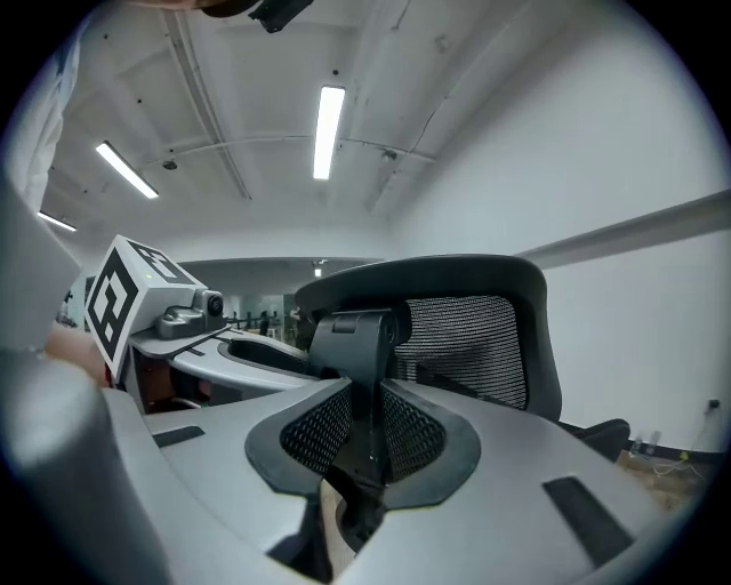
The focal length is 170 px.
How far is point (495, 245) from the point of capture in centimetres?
132.2

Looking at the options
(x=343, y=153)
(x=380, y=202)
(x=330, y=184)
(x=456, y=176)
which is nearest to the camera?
(x=456, y=176)

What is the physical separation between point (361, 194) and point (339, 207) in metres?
0.50

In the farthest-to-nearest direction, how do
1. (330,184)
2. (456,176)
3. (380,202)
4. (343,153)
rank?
(380,202)
(330,184)
(343,153)
(456,176)

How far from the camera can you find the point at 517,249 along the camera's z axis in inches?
43.91

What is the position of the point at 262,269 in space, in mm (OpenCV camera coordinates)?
(-2730, -698, 4009)

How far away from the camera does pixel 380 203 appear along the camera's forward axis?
2.98 meters

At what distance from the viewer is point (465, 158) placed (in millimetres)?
1439

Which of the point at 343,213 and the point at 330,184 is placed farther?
the point at 343,213

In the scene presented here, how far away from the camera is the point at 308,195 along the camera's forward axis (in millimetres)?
2957

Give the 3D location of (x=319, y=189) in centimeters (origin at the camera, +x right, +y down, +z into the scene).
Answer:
(-89.5, -195.8, 279.6)

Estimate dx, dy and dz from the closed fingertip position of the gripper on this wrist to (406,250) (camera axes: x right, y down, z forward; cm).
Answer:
(65.3, -82.9, 275.0)

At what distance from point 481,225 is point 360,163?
191.9 centimetres

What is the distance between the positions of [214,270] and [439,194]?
17.198 feet

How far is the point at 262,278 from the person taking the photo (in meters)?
4.00

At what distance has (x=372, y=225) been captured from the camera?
3321 mm

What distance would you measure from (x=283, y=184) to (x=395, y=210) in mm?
2108

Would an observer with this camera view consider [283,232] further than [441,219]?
Yes

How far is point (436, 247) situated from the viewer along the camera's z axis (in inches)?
82.94

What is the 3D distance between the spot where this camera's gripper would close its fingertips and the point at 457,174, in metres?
2.32

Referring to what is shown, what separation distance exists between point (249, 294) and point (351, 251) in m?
2.88

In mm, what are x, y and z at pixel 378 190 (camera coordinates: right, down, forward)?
(180, -1838, 2714)

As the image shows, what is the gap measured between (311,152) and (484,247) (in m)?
2.57

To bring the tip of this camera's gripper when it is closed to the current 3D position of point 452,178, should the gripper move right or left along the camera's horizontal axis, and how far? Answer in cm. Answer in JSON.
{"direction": "right", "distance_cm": 99.9}

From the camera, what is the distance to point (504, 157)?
1.03 m

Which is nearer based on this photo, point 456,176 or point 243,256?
point 456,176
